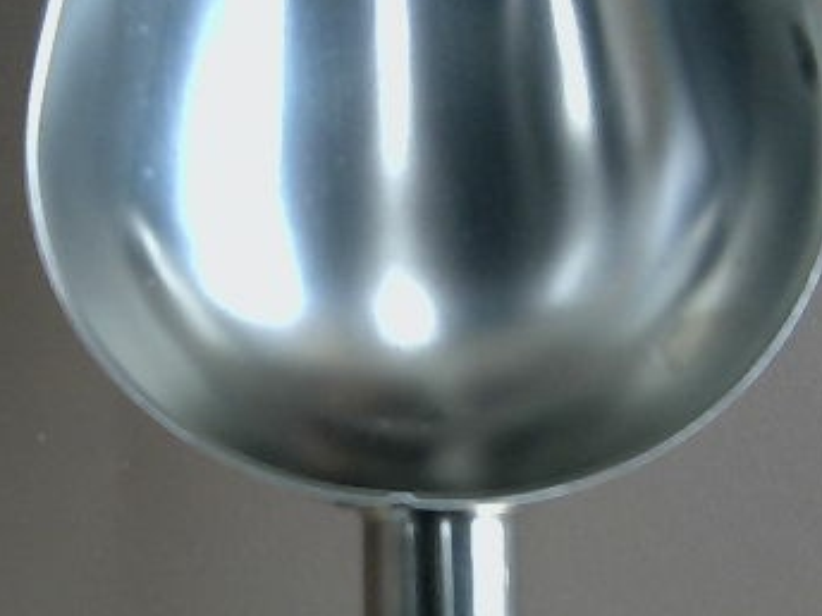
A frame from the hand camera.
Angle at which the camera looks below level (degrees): 80°
